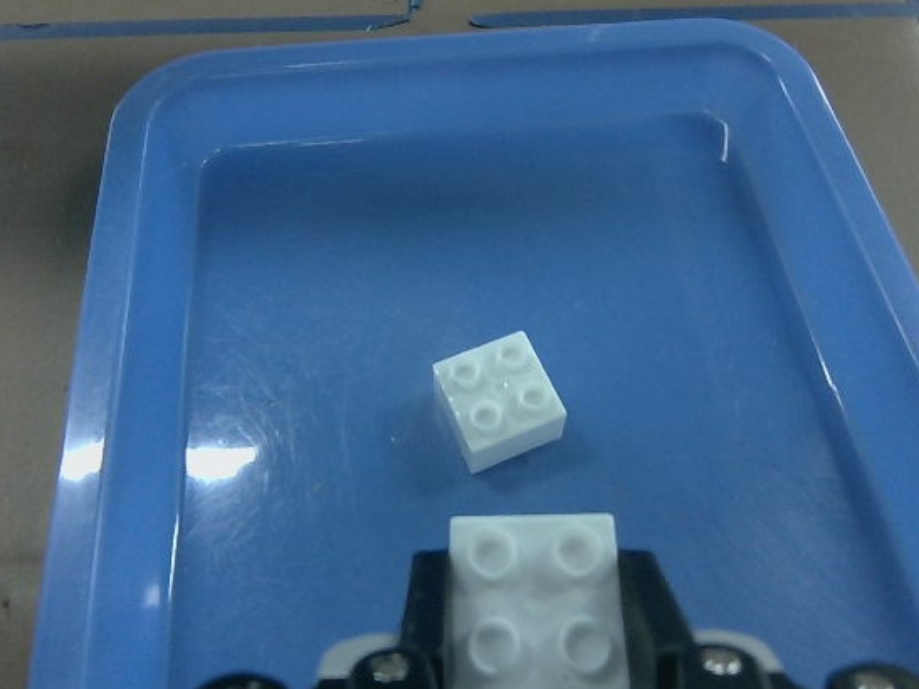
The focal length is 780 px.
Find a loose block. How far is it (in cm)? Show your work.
Location: (499, 402)
Edge pixels: (479, 347), (522, 453)
Span in pixels = sqrt((522 - 479)**2 + (453 - 347)**2) = 114 px
True span ~ 3.6 cm
Distance from the camera = focal length * true span / span in pixels = 780 * 3.6 / 114 = 24.6 cm
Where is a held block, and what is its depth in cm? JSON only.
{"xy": [535, 604], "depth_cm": 14.0}
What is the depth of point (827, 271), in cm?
27.1
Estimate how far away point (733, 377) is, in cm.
26.5
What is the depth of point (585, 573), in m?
0.141
